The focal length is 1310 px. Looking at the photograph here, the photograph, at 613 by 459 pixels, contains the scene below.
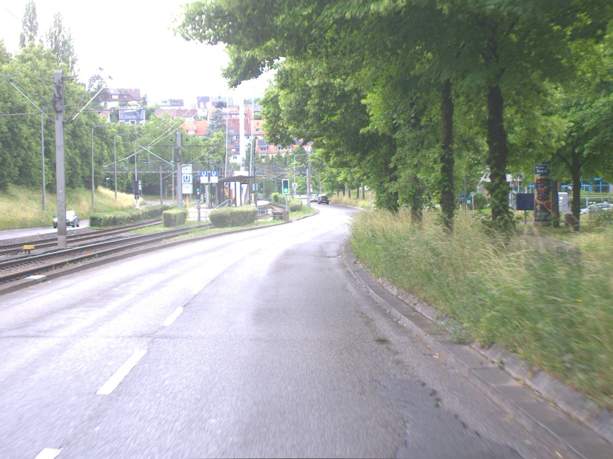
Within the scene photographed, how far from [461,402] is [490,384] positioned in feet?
1.58

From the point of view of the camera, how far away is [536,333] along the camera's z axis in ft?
37.0

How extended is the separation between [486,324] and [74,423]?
5.67m

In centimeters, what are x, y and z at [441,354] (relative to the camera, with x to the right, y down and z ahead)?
(148, 137, 1443)

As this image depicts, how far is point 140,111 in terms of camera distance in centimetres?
5196

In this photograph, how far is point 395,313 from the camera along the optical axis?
1968 centimetres

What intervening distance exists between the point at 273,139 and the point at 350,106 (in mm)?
13172

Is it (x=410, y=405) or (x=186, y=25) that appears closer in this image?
(x=410, y=405)

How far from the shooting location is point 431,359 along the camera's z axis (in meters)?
14.1

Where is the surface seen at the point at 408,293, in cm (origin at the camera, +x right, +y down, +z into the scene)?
(167, 104, 2156)

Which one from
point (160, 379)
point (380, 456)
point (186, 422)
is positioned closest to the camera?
point (380, 456)

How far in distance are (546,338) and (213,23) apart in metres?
9.11

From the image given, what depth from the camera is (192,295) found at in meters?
23.3

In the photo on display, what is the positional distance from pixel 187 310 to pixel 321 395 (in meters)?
8.57

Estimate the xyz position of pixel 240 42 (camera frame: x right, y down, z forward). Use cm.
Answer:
(-96, -271, 1910)

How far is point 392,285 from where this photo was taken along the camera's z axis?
25.3 metres

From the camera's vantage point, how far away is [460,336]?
48.9ft

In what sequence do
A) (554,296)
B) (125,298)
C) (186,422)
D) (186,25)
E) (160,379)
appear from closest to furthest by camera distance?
1. (186,422)
2. (554,296)
3. (160,379)
4. (186,25)
5. (125,298)

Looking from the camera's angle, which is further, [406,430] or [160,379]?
[160,379]

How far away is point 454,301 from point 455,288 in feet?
0.56

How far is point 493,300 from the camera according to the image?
41.2ft

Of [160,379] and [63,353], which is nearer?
[160,379]

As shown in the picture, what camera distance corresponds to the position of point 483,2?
1647 cm
